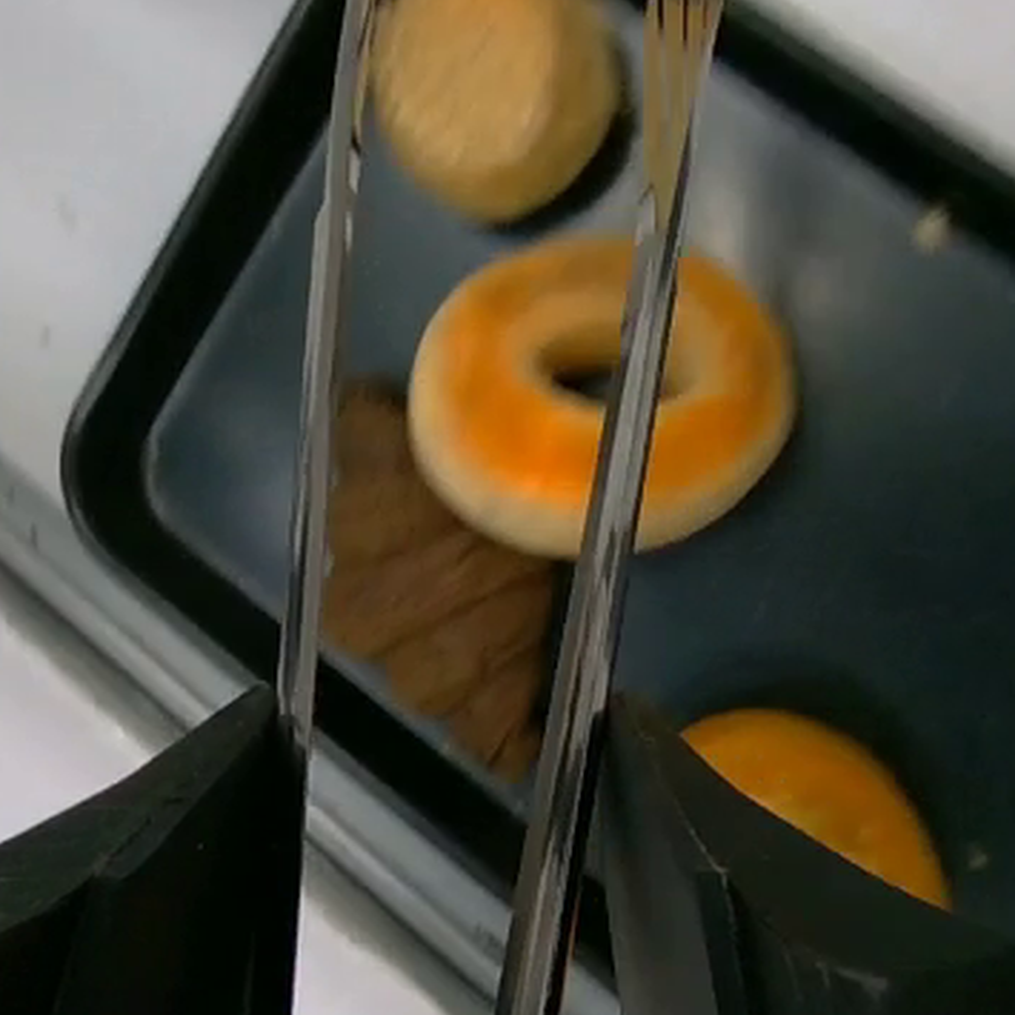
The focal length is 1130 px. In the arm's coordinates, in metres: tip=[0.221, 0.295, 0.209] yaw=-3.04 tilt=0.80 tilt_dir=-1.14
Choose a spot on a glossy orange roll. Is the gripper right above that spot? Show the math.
Glossy orange roll: pixel (787, 761)
Spot straight below the gripper: (675, 562)
Error right in the image ≈ 0.035 m
Error up in the image ≈ -0.048 m
Image right, in the arm's axes = (cos(yaw), sin(yaw)) = (cos(-3.04), sin(-3.04)) = (-0.995, -0.101)
Image up, in the arm's axes = (-sin(yaw), cos(yaw)) = (0.101, -0.995)
Move = error right · image right + error up · image up = 0.035 · (-0.995, -0.101) + (-0.048) · (0.101, -0.995) = (-0.040, 0.044) m
New position = tip + move = (0.221, 0.295) + (-0.040, 0.044) = (0.181, 0.339) m
Distance to move = √((-0.040)² + 0.044²) = 0.059 m
Lined up (within 0.02 m)? 0.059 ≥ 0.02, so no
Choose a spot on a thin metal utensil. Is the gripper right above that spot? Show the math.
Thin metal utensil: pixel (278, 893)
Spot straight below the gripper: (675, 562)
Error right in the image ≈ -0.012 m
Error up in the image ≈ -0.018 m
Image right, in the arm's axes = (cos(yaw), sin(yaw)) = (cos(-3.04), sin(-3.04)) = (-0.995, -0.101)
Image up, in the arm's axes = (-sin(yaw), cos(yaw)) = (0.101, -0.995)
Move = error right · image right + error up · image up = -0.012 · (-0.995, -0.101) + (-0.018) · (0.101, -0.995) = (0.010, 0.019) m
New position = tip + move = (0.221, 0.295) + (0.010, 0.019) = (0.231, 0.314) m
Distance to move = √(0.010² + 0.019²) = 0.021 m
Lined up (within 0.02 m)? 0.021 ≥ 0.02, so no
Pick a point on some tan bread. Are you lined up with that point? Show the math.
Tan bread: pixel (496, 70)
Spot straight below the gripper: (675, 562)
Error right in the image ≈ -0.041 m
Error up in the image ≈ 0.129 m
Image right, in the arm's axes = (cos(yaw), sin(yaw)) = (cos(-3.04), sin(-3.04)) = (-0.995, -0.101)
Image up, in the arm's axes = (-sin(yaw), cos(yaw)) = (0.101, -0.995)
Move = error right · image right + error up · image up = -0.041 · (-0.995, -0.101) + 0.129 · (0.101, -0.995) = (0.054, -0.124) m
New position = tip + move = (0.221, 0.295) + (0.054, -0.124) = (0.275, 0.171) m
Distance to move = √(0.054² + (-0.124)²) = 0.135 m
Lined up (within 0.02 m)? 0.135 ≥ 0.02, so no
